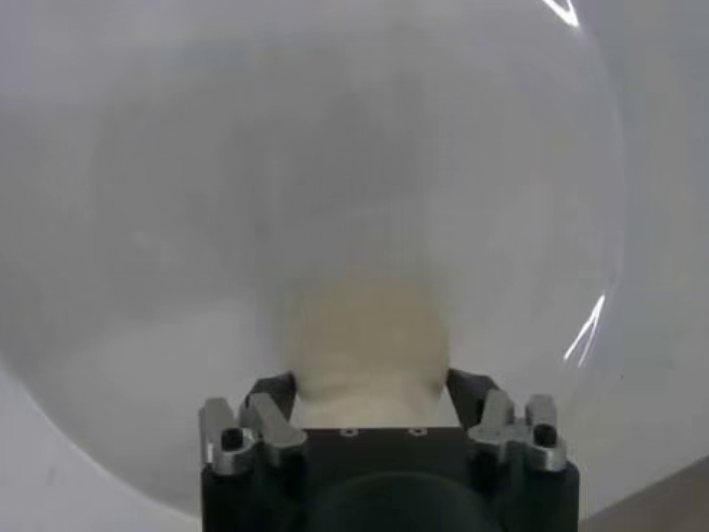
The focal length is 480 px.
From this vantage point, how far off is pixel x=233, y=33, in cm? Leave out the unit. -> 21.1
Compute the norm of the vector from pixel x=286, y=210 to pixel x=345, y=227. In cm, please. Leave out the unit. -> 3.0
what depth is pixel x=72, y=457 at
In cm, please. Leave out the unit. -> 20.2
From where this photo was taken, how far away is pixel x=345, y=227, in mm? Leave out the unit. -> 233
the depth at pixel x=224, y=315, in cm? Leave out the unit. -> 21.8
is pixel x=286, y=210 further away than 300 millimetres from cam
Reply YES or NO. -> NO
